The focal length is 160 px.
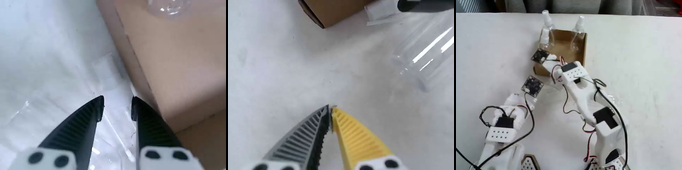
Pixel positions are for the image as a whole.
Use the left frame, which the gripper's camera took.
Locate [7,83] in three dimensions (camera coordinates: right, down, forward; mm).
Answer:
(-92, -2, 135)

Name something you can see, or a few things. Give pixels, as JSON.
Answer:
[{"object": "uncapped clear bottle", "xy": [106, 74]}]

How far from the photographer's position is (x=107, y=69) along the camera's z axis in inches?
5.82

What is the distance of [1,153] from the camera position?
0.144 metres

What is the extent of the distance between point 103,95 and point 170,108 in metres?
0.073

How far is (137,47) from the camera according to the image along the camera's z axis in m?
0.151

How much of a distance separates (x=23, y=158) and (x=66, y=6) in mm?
114

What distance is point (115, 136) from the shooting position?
161mm

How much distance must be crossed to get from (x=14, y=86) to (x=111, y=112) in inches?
3.52

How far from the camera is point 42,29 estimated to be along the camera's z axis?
5.25 inches

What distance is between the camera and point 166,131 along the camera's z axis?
3.85 inches

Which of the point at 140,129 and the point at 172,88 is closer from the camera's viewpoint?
the point at 140,129

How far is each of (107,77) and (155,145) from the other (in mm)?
80

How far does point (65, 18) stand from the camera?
133 millimetres

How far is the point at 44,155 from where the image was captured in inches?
2.88

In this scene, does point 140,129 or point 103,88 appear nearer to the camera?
point 140,129

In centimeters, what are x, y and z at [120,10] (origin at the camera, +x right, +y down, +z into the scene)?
(0.4, -6.7, 14.2)
